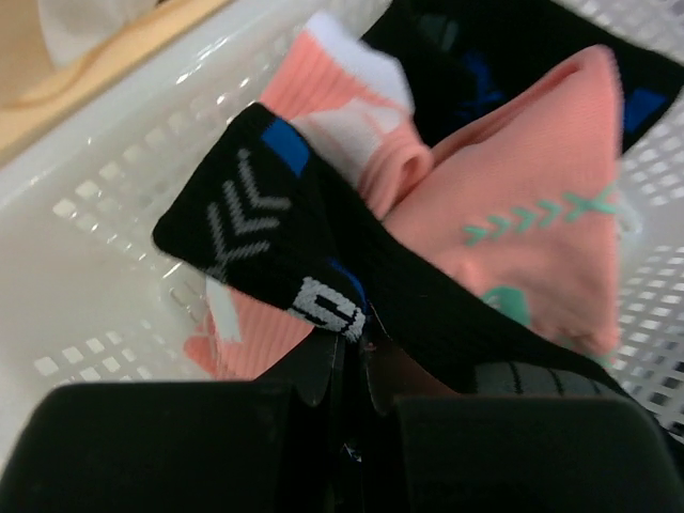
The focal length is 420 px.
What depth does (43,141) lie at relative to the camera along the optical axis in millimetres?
136

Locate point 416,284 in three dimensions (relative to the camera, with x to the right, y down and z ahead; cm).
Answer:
(2.0, 0.8, 12.3)

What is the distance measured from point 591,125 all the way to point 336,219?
7.8cm

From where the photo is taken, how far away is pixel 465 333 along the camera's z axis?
0.124 meters

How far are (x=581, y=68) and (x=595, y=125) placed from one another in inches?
0.71

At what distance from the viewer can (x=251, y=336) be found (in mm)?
181

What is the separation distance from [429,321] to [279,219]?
54mm

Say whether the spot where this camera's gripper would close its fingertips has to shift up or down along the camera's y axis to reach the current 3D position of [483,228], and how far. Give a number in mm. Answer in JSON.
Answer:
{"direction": "up", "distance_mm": 29}

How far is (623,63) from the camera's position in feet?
0.709

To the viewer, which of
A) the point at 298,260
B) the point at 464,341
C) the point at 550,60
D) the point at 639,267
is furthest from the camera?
the point at 639,267

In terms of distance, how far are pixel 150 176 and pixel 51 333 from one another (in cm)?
6.9

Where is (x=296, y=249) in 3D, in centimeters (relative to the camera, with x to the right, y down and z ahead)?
(-1.2, -0.2, 10.1)

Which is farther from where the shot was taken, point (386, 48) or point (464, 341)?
point (386, 48)

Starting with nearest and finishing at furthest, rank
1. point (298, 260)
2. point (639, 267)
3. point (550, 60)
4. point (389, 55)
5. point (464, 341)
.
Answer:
1. point (298, 260)
2. point (464, 341)
3. point (389, 55)
4. point (550, 60)
5. point (639, 267)

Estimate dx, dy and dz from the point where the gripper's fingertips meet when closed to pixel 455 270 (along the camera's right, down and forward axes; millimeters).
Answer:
(38, -14, 1)

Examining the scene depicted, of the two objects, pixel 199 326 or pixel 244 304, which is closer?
pixel 244 304

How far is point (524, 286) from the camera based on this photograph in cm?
15.9

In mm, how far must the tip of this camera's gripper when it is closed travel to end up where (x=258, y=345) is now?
54

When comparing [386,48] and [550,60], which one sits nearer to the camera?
[386,48]

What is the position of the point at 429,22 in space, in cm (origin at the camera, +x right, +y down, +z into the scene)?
(3.9, -11.1, 19.7)

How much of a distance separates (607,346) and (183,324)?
20.4 cm

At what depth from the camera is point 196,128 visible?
0.166 metres

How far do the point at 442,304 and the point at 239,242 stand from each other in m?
0.062

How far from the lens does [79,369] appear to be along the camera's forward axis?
15.6cm

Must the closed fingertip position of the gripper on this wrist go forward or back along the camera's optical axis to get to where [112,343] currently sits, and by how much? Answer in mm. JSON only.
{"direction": "forward", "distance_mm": 33}

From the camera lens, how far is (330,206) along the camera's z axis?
12.2cm

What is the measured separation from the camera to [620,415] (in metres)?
0.032
